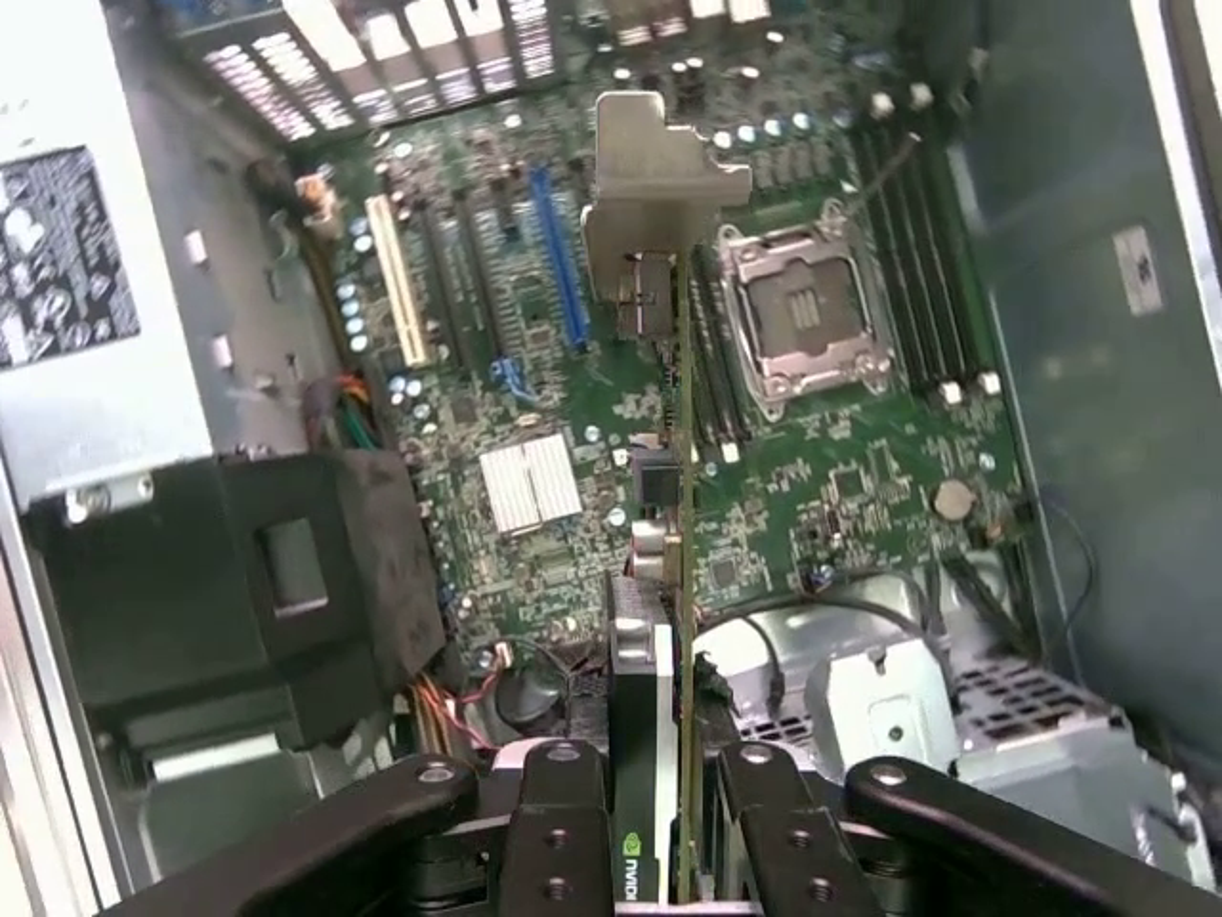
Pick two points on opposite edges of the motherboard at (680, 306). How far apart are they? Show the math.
True span: about 30.9 cm
Edges: (378, 373), (965, 244)
Span in pixels = sqrt((965 - 378)^2 + (373 - 244)^2) = 601 px
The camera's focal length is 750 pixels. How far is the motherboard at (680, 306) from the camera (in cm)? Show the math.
Distance from the camera = focal length * true span / span in pixels = 750 * 30.9 / 601 = 38.6 cm
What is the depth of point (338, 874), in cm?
8.2
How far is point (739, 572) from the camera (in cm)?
39.0
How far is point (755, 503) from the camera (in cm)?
38.9
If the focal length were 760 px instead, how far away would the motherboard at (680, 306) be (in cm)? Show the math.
Distance from the camera = focal length * true span / span in pixels = 760 * 30.9 / 601 = 39.1 cm
